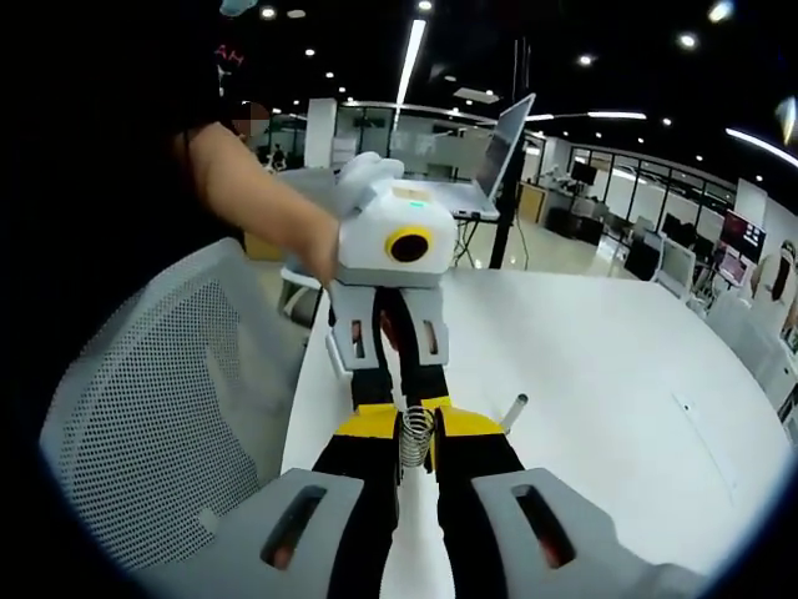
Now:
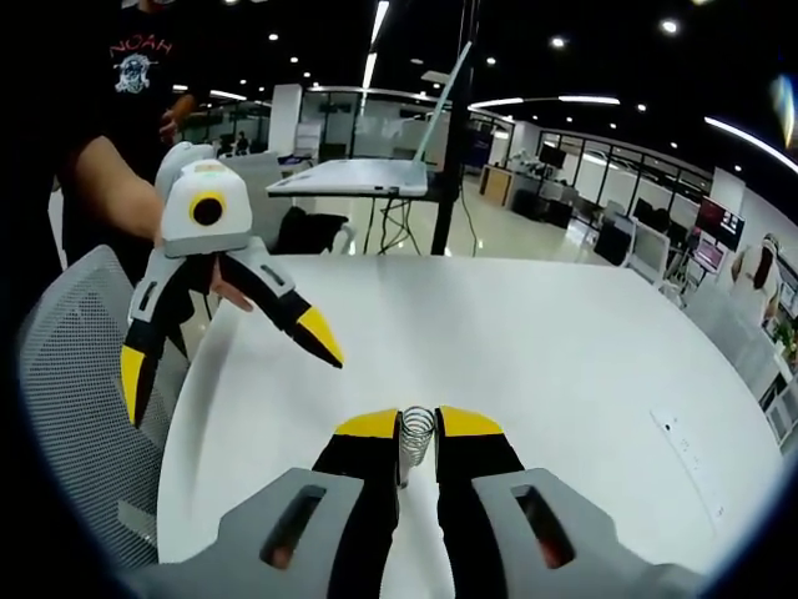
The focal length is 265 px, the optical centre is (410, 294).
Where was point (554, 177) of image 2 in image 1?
[585, 194]
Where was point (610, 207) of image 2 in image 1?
[639, 223]
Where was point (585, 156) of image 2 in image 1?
[615, 171]
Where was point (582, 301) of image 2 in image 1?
[616, 309]
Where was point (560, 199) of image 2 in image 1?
[591, 215]
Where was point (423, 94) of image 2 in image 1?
[456, 110]
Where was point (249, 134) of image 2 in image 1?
[285, 146]
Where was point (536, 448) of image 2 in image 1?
[589, 410]
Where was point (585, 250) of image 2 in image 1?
[616, 266]
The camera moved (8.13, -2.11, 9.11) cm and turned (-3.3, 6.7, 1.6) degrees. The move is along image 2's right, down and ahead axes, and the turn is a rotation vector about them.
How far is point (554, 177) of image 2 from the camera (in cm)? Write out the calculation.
Same point in image 1: (585, 194)
Lens distortion: too large to triangulate
Estimated depth ≈ 466.3 cm
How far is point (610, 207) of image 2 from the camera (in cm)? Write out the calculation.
Same point in image 1: (639, 223)
Lens distortion: too large to triangulate
Estimated depth ≈ 388.4 cm
